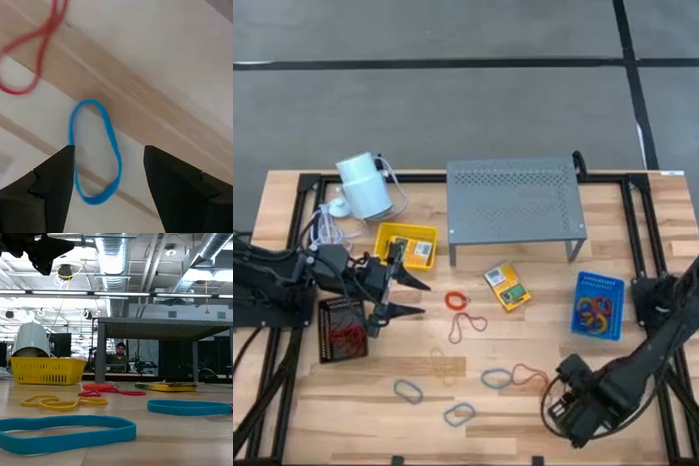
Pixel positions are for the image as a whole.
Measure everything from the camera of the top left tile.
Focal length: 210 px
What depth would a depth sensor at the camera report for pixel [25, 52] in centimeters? Looking through the camera, pixel [25, 52] is about 12.1 centimeters away.
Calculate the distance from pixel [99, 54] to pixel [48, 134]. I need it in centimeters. The actual distance between pixel [99, 54] and pixel [48, 134] is close to 6.2 centimeters.
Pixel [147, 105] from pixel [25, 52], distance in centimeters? Pixel [147, 105] and pixel [25, 52] sit about 8.4 centimeters from each other.
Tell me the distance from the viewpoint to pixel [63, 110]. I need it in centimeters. Along the camera's viewing axis, pixel [63, 110] is 13.5 centimeters out.
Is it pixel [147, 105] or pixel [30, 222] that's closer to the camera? Comparing pixel [147, 105] with pixel [30, 222], the nearer to the camera is pixel [30, 222].
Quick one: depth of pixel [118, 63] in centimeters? Pixel [118, 63] sits 13.0 centimeters from the camera.
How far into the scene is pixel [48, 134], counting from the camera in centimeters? The estimated depth of pixel [48, 134] from the camera is 13.9 centimeters.
